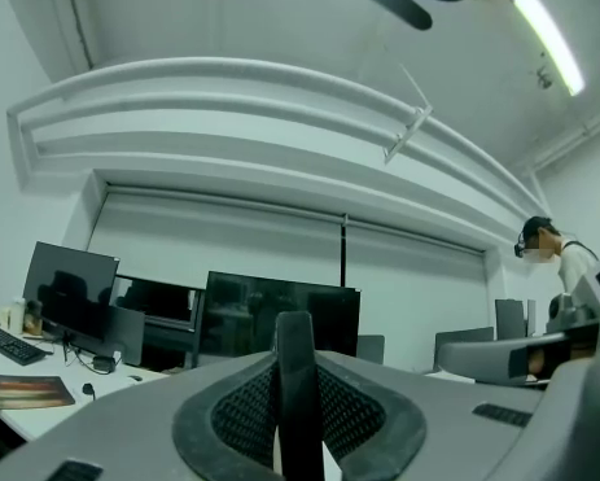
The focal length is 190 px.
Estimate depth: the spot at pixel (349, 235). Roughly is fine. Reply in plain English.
In this image, the depth of the spot at pixel (349, 235) is roughly 136 cm.
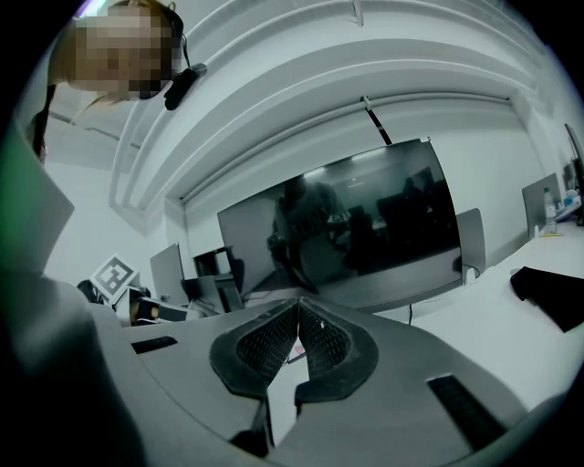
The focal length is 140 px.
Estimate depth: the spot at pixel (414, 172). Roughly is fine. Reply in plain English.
In this image, the depth of the spot at pixel (414, 172) is roughly 23 cm.
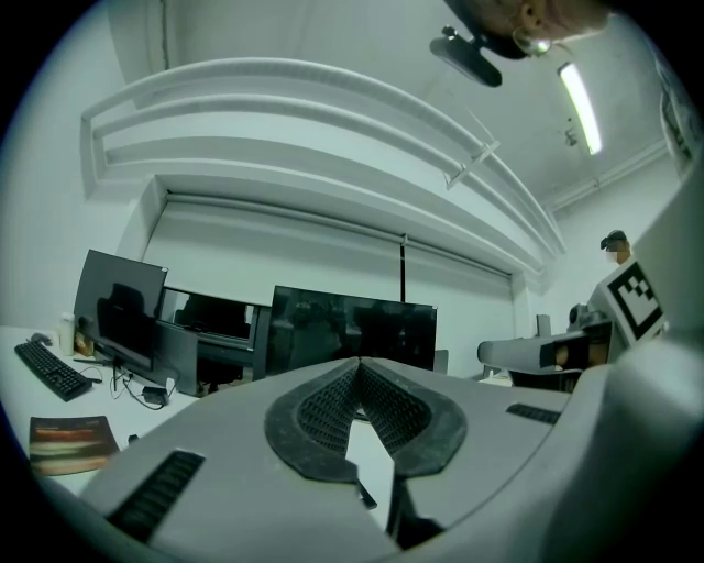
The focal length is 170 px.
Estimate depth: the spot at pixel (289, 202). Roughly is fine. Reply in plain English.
In this image, the depth of the spot at pixel (289, 202) is roughly 92 cm.
